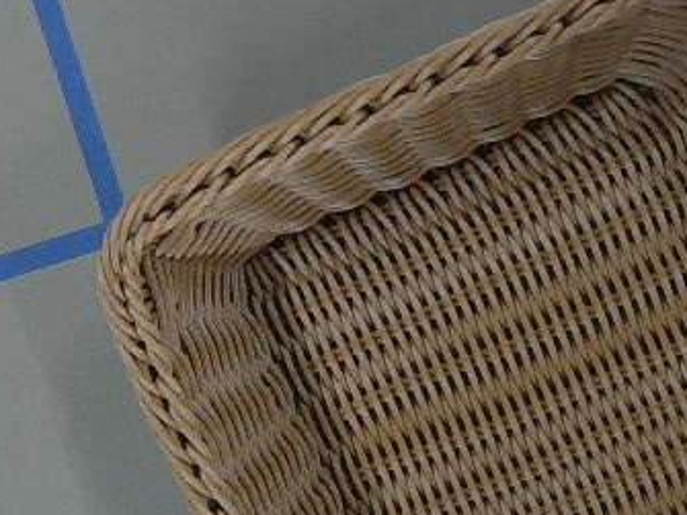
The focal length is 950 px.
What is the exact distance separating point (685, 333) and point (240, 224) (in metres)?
0.169

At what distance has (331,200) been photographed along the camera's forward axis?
344mm

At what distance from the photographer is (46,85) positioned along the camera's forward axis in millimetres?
370

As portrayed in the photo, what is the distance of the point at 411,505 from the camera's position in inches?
14.26

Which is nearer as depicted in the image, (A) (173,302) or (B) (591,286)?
(A) (173,302)

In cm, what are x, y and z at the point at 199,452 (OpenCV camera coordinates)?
(-4.6, 6.2, 30.7)

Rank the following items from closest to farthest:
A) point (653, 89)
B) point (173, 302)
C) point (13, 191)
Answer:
point (173, 302) → point (653, 89) → point (13, 191)

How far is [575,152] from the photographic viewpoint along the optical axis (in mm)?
350

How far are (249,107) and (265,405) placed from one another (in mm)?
114

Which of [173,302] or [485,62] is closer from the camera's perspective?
[485,62]

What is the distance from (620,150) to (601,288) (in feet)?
0.167

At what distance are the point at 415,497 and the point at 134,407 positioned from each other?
114mm

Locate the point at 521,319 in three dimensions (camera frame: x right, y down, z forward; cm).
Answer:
(6.6, 2.3, 35.4)

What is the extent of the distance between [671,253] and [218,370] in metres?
0.169

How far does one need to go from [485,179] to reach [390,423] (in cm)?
9.8

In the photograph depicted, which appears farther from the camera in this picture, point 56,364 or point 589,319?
point 56,364

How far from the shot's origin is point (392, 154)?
13.03 inches

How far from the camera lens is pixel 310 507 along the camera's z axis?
0.347 metres

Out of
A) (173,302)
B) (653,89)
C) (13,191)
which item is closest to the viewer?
(173,302)

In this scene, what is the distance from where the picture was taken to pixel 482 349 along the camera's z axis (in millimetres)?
355

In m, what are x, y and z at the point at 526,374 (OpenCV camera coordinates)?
(0.068, 0.043, 0.356)

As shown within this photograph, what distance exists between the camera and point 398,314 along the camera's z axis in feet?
1.173

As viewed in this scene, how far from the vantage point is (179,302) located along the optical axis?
324 millimetres
